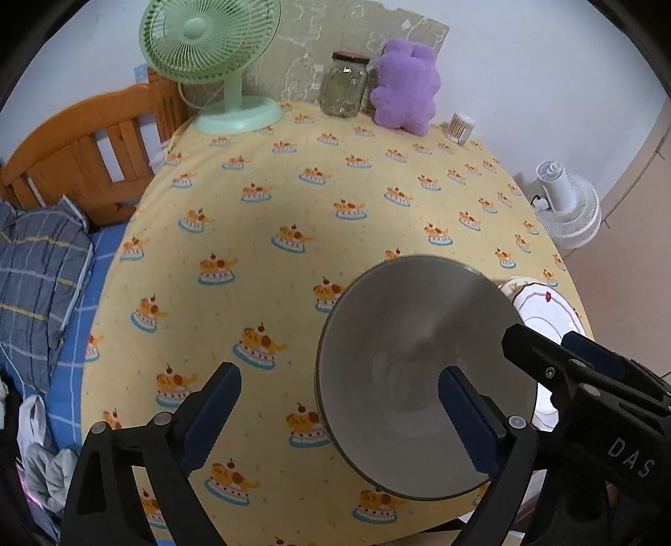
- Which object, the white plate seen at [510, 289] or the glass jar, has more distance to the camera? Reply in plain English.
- The glass jar, it's more distant.
